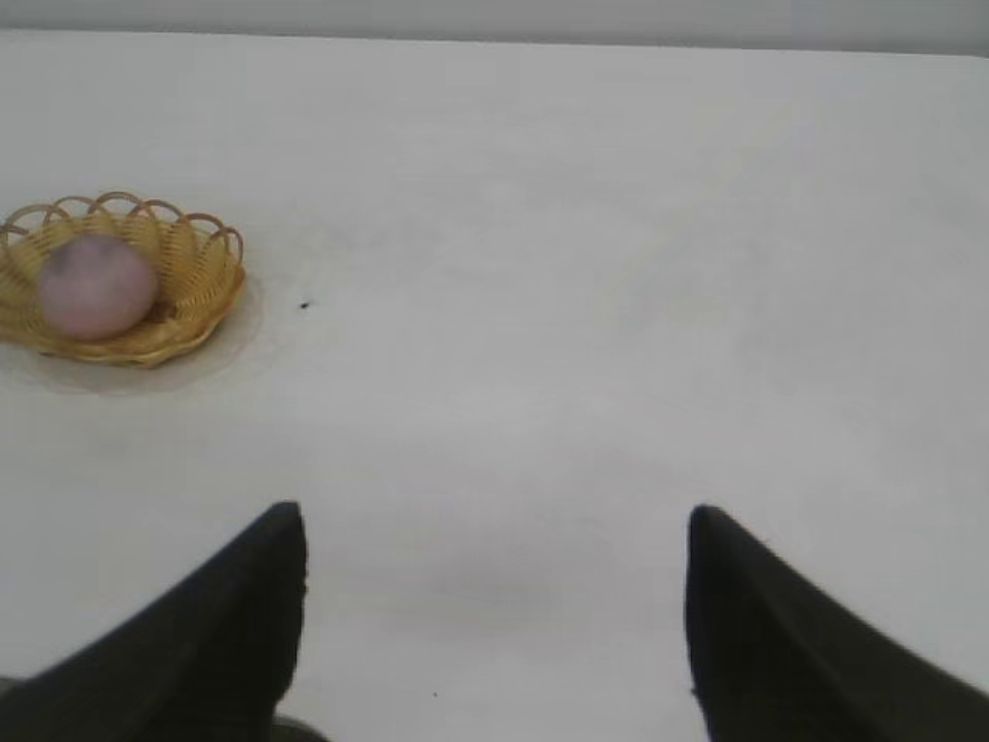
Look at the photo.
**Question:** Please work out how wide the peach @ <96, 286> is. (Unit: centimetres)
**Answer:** 6

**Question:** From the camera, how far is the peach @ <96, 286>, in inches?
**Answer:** 16

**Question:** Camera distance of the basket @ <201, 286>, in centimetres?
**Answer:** 43

